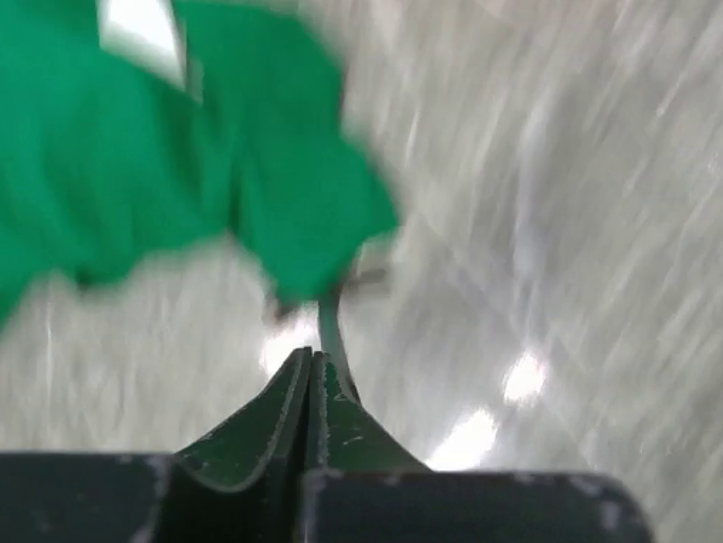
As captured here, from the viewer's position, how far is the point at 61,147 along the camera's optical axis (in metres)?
0.31

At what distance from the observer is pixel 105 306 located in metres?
0.37

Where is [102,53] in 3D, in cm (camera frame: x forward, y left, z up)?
(30.8, 14.5, 12.2)

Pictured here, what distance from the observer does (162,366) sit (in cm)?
37.3

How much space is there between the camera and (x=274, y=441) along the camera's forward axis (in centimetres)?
8.3

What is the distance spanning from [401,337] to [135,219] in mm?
181

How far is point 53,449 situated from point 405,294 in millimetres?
277

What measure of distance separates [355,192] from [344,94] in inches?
2.92

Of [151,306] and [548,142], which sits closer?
[548,142]

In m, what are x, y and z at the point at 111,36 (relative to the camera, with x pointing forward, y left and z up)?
(0.315, 0.143, 0.134)

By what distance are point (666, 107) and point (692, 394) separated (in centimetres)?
17.3

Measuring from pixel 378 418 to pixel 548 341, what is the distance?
0.12 m

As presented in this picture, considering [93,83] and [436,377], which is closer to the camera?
[93,83]

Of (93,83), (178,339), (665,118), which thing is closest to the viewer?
(93,83)

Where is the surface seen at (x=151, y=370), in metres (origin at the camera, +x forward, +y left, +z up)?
(0.374, 0.145, -0.068)

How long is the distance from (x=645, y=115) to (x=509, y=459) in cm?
22.5

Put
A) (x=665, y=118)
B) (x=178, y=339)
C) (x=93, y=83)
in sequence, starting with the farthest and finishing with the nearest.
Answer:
(x=178, y=339)
(x=665, y=118)
(x=93, y=83)

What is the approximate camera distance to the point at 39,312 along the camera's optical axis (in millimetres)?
379

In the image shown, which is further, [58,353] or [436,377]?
[58,353]

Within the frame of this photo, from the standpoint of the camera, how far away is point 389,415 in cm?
36.1

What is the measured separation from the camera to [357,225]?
32.2 cm

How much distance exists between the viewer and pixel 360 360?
1.182ft

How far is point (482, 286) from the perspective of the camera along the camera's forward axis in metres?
0.35
